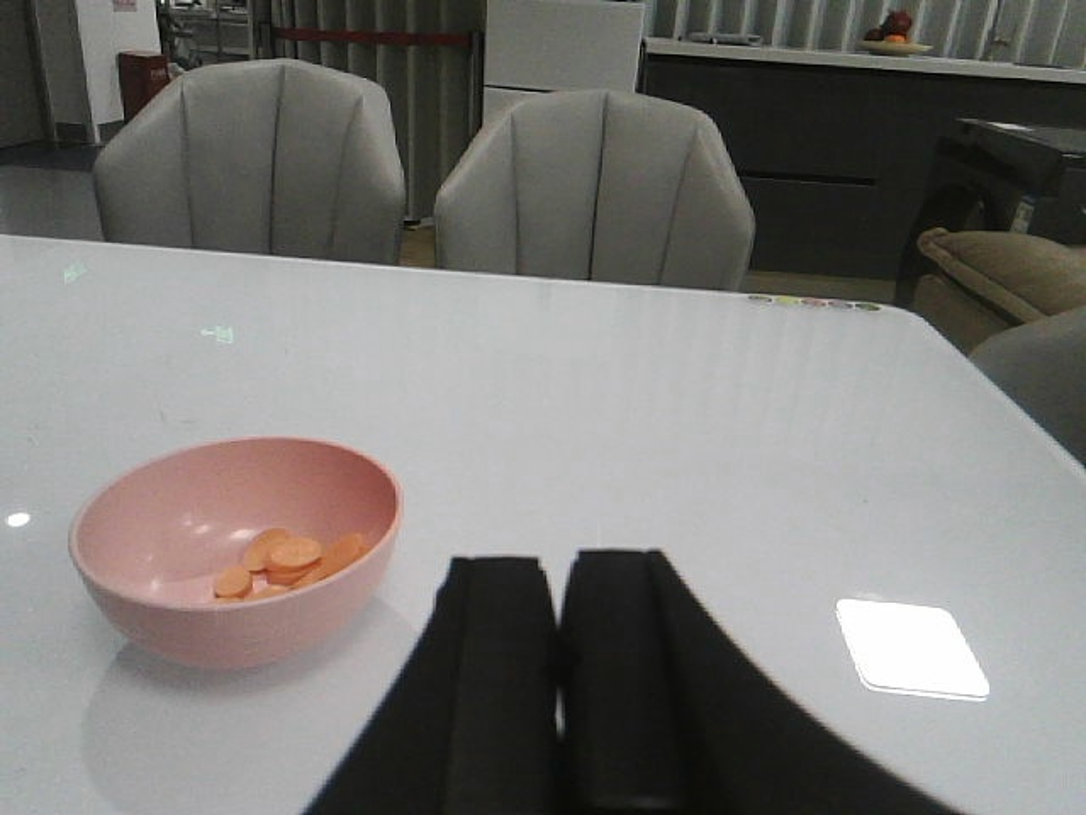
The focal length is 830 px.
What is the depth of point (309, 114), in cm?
134.0
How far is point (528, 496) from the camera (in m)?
0.493
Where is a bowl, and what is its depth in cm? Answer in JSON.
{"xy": [153, 539], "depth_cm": 36.3}
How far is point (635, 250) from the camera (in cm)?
129.3
